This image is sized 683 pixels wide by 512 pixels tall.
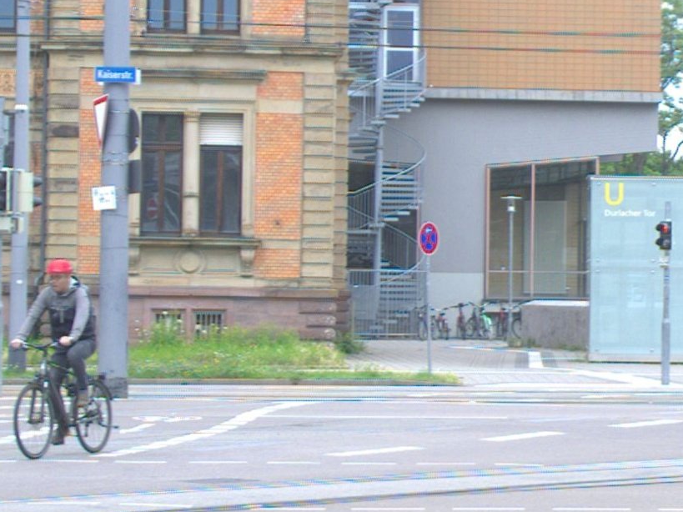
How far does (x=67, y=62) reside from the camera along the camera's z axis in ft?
200

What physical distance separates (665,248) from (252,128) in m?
9.96

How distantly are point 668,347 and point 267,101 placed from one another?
1082cm

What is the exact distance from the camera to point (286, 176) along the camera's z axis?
60.5 meters

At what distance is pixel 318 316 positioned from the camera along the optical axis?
60.5m

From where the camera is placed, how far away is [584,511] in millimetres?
19554

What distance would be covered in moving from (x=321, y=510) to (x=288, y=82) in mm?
41210

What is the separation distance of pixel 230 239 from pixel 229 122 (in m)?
2.50

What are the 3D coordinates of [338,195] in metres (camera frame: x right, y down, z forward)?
(-0.06, -1.28, 60.54)

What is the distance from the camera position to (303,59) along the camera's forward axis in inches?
2382

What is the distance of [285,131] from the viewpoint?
6050 centimetres

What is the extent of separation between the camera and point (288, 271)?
198 feet

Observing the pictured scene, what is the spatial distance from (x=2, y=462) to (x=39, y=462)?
0.35m

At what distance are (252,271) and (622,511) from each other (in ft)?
135

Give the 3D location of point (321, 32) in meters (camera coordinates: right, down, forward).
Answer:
(-0.42, -4.68, 60.53)

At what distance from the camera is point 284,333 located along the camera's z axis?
194 ft

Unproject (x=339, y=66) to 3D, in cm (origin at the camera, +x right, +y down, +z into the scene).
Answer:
(-4, -400, 6058)

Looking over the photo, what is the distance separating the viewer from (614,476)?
23793 mm
